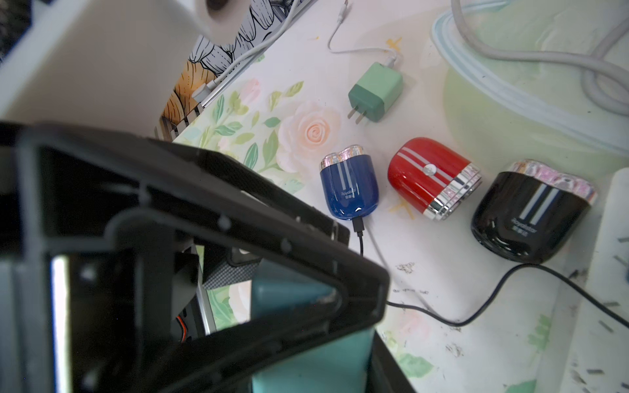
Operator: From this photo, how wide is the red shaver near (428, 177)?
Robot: About 6.7 centimeters.
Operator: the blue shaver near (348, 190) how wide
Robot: About 5.3 centimeters.
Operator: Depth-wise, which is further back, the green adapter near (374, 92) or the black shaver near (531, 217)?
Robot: The green adapter.
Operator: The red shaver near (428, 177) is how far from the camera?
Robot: About 19.1 centimeters.
